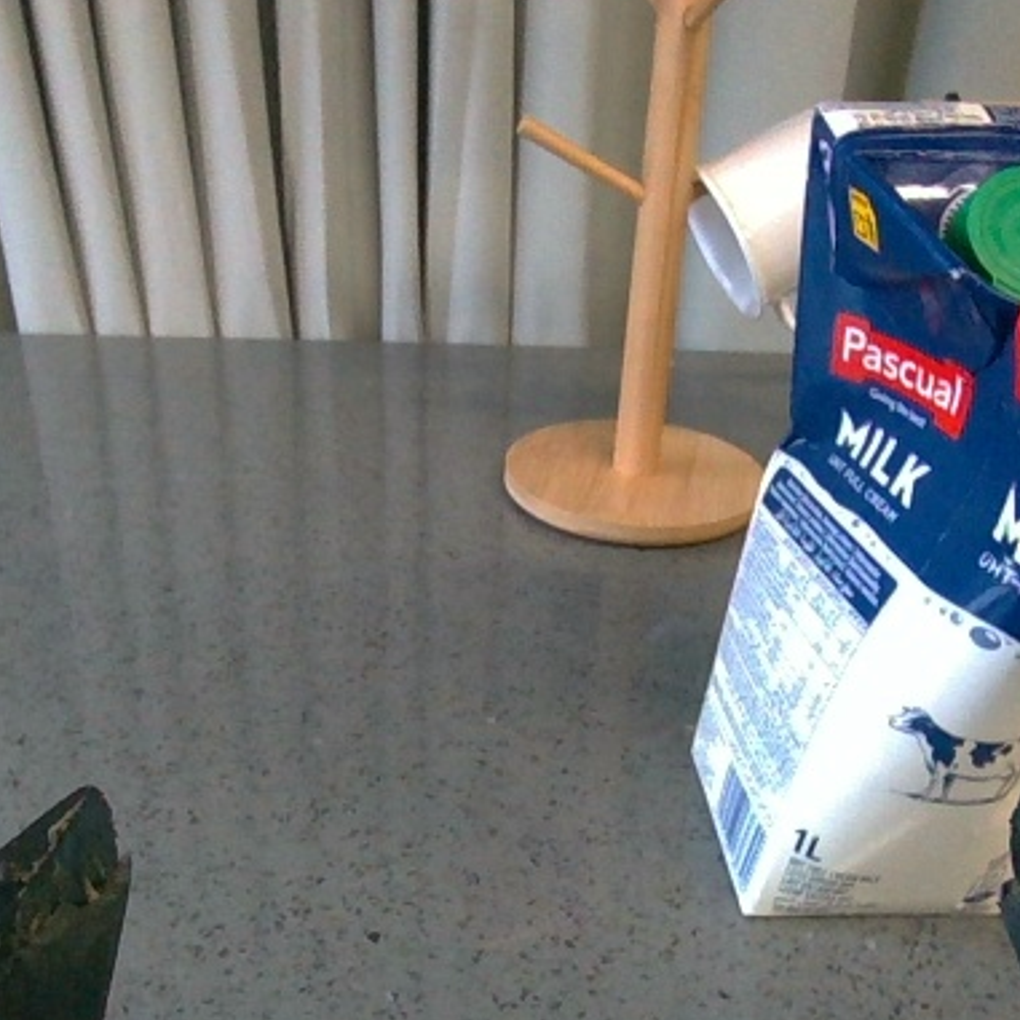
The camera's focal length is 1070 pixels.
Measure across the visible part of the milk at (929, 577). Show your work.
Physical size ≈ 20.1 cm
Endpoints: (865, 915), (1019, 107)
Apparent size = √((1019 - 865)² + (915 - 107)²) = 823 px
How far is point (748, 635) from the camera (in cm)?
30.1
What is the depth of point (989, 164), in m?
0.220
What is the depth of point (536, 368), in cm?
69.8
